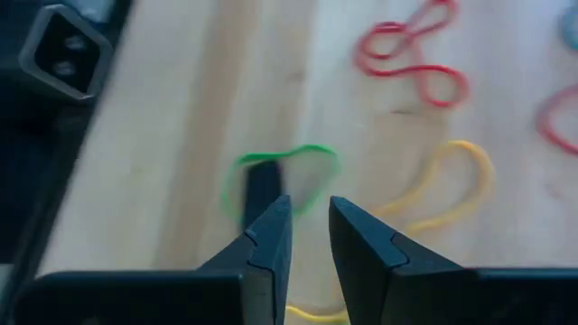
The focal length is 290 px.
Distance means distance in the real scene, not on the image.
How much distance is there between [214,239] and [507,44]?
215 millimetres

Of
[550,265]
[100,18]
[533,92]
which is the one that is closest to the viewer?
[550,265]

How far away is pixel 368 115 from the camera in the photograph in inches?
7.08

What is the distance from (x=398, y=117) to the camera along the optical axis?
0.581 ft

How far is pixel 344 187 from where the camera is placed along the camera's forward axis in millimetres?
170

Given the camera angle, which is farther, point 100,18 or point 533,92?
point 100,18

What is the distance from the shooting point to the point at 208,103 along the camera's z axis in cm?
19.4

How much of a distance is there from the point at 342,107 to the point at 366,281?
12.8cm

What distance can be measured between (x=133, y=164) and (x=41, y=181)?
0.211 ft

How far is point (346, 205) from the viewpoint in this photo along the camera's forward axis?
0.10 meters

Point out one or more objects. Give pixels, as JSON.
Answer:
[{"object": "green band", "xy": [312, 162]}]

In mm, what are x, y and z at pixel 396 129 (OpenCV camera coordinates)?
(65, -19, 176)

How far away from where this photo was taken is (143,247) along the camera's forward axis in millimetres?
174

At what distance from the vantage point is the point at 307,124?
18.2 cm

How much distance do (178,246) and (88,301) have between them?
0.485 feet

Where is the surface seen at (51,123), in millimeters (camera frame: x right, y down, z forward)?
(-164, -27, 201)

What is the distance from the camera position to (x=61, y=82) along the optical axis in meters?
0.17

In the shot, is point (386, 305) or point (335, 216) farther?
point (335, 216)
